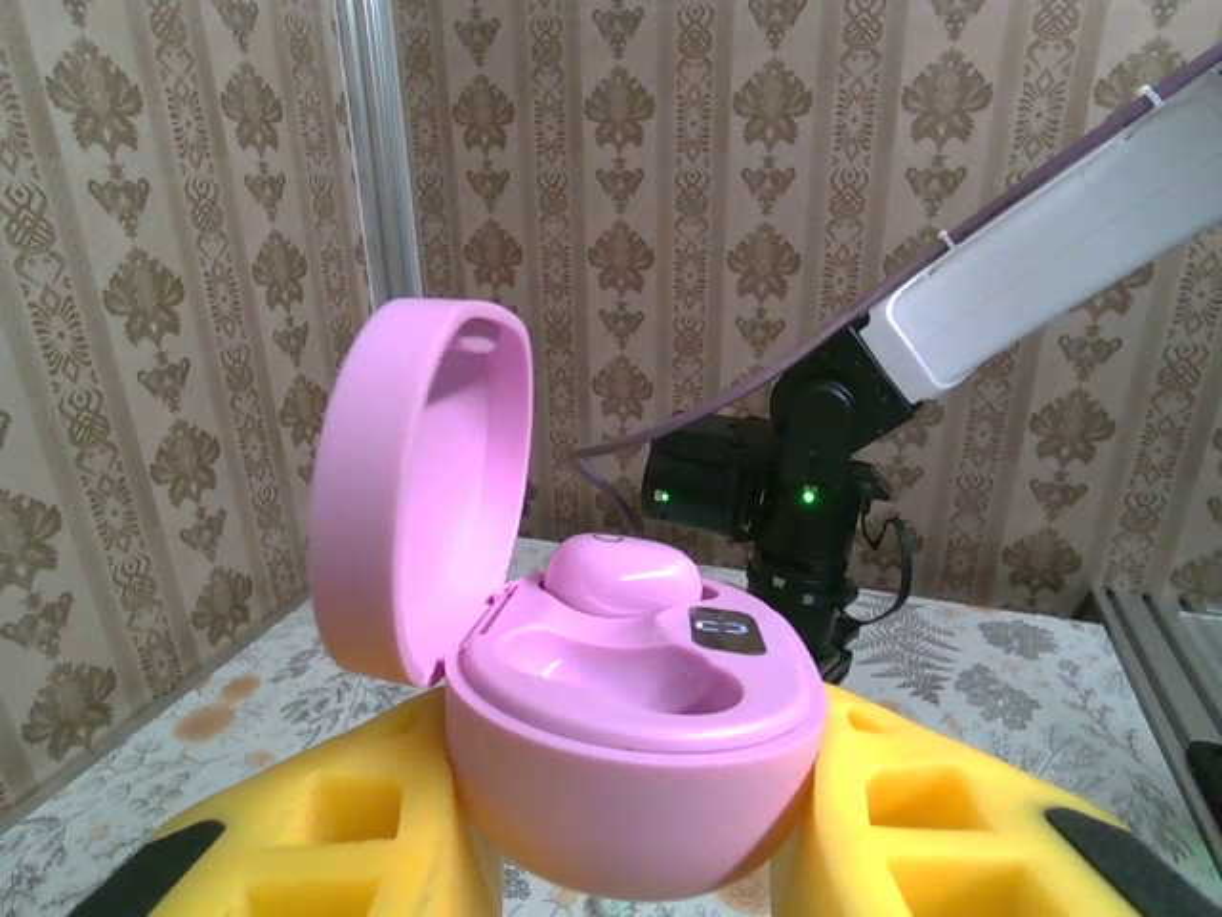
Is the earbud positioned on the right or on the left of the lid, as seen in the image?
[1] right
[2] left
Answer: [1] right
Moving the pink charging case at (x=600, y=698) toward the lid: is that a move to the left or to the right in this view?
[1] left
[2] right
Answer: [1] left
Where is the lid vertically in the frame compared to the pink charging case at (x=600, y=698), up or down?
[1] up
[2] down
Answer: [1] up
